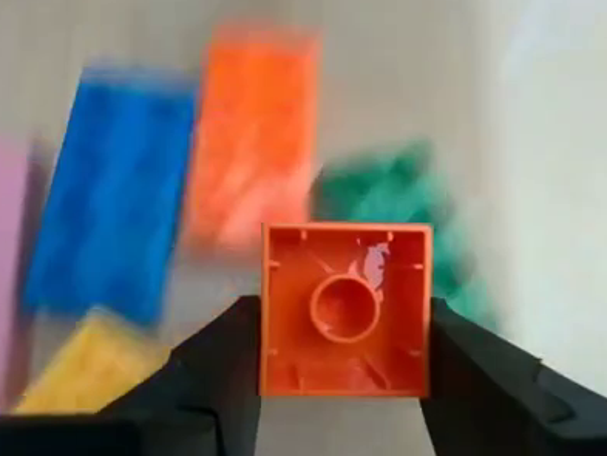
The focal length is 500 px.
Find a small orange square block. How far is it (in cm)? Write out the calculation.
Pixel: (345, 309)
Endpoints: (343, 394), (347, 223)
Apparent span = √((347 − 343)² + (394 − 223)²) = 171 px
Physical span ≈ 3.2 cm
Distance from the camera = focal length × physical span / apparent span = 500 × 3.2 / 171 = 9.4 cm
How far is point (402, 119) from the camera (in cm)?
17.3
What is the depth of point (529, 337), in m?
0.159
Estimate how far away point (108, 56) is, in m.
0.161
